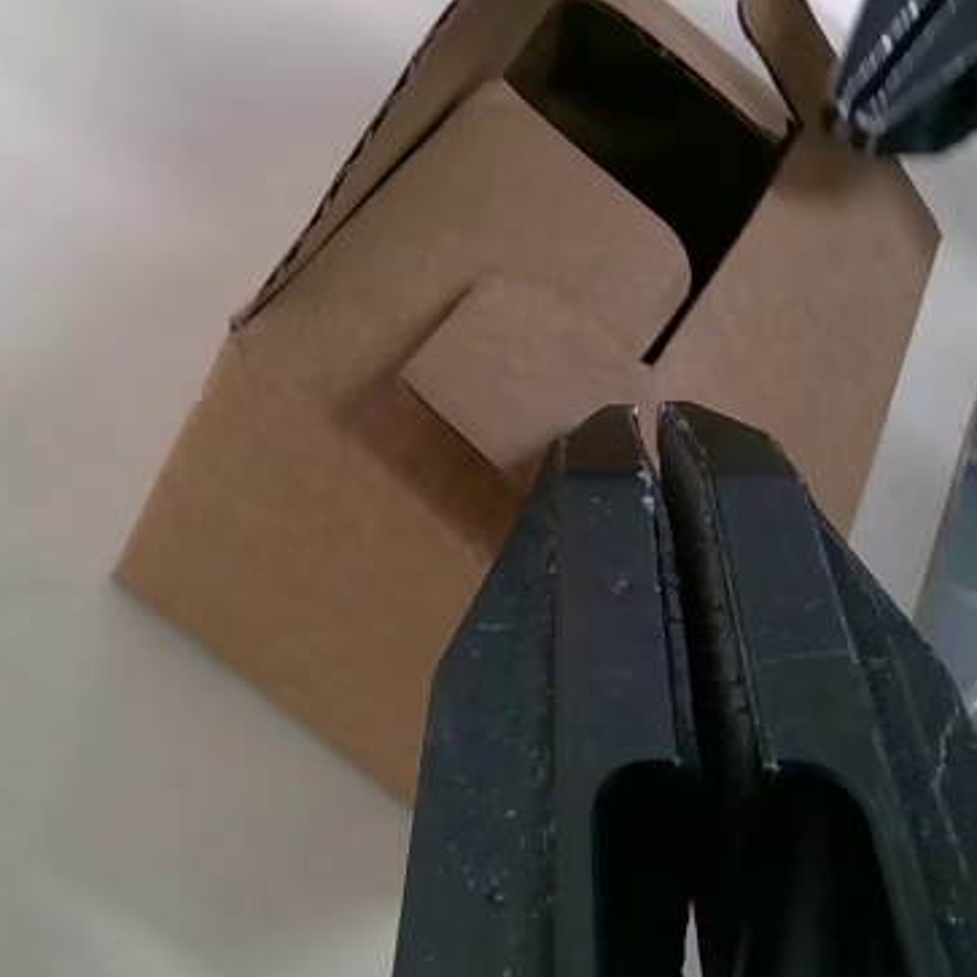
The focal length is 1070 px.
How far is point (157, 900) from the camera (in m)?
0.126
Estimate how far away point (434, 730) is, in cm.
6.1
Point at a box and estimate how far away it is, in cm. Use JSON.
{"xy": [585, 216], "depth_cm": 12.2}
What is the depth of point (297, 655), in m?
0.130
